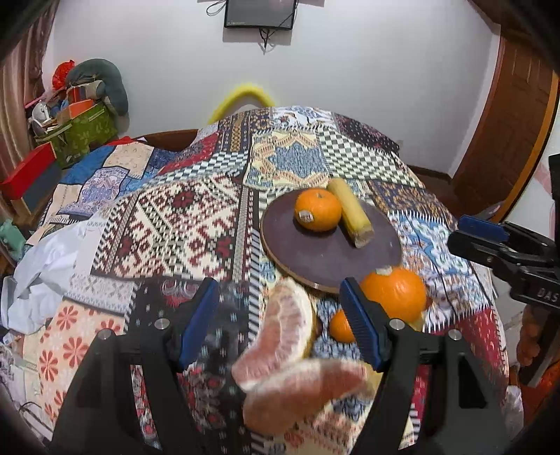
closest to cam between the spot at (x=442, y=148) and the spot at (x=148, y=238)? Out of the spot at (x=442, y=148) and the spot at (x=148, y=238), closest to the camera is the spot at (x=148, y=238).
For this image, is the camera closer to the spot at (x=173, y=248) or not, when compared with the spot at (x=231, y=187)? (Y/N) Y
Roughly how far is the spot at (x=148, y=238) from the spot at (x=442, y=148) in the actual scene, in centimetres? The distance from the spot at (x=148, y=238) to the spot at (x=442, y=148) is 232 cm.
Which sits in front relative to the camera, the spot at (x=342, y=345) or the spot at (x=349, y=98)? In the comparison between the spot at (x=342, y=345) and the spot at (x=349, y=98), the closer to the camera is the spot at (x=342, y=345).
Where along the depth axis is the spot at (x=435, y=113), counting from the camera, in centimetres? The range from the camera to the spot at (x=435, y=113) is 130 cm.
